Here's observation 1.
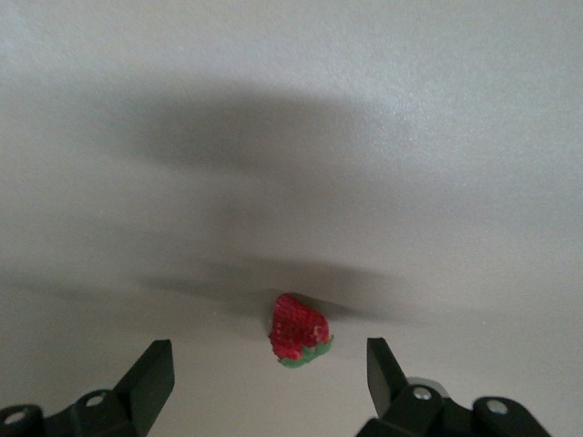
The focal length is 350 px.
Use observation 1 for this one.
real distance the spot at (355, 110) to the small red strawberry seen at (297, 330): 112 millimetres
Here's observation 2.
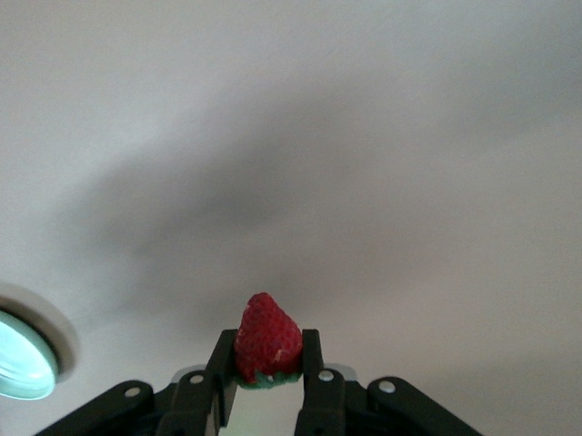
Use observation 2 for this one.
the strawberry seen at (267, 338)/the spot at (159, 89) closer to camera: The strawberry seen at (267, 338)
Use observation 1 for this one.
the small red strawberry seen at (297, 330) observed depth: 179 millimetres
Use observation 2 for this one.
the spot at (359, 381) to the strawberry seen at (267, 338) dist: 378 millimetres
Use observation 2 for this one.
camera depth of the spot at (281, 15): 276 millimetres
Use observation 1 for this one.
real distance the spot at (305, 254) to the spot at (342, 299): 33 millimetres
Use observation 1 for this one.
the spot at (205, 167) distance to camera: 175 millimetres
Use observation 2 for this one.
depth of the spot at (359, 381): 461 millimetres
